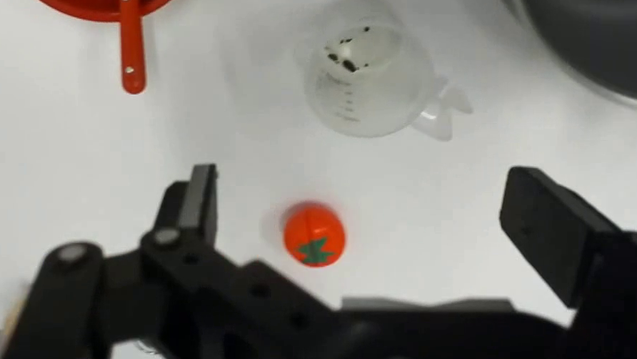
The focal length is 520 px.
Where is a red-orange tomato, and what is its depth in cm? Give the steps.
Pixel: (313, 231)
Opposite edges: (289, 218), (341, 253)
Span in the image = sqrt((341 - 289)^2 + (253 - 218)^2) = 63 px
Real span ≈ 6.0 cm
Depth = focal length * real span / span in the image = 520 * 6.0 / 63 = 49.5 cm
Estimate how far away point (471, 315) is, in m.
0.096
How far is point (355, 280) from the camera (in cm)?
56.2
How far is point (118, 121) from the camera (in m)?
0.498
